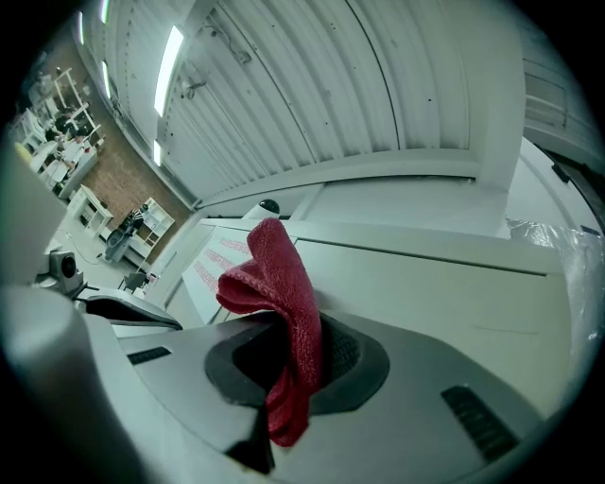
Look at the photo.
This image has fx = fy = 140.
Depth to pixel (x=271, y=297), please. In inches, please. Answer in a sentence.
The distance from the camera to pixel (x=271, y=297) comes out to 2.9 inches.

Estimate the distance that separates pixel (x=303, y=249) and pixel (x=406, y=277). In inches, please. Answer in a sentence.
The distance from pixel (x=303, y=249) to pixel (x=406, y=277) is 4.1 inches.

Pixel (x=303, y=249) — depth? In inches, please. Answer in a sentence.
From the viewpoint of this photo, pixel (x=303, y=249) is 6.3 inches away.

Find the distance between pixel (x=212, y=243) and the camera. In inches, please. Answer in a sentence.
The image puts pixel (x=212, y=243) at a depth of 11.8 inches.

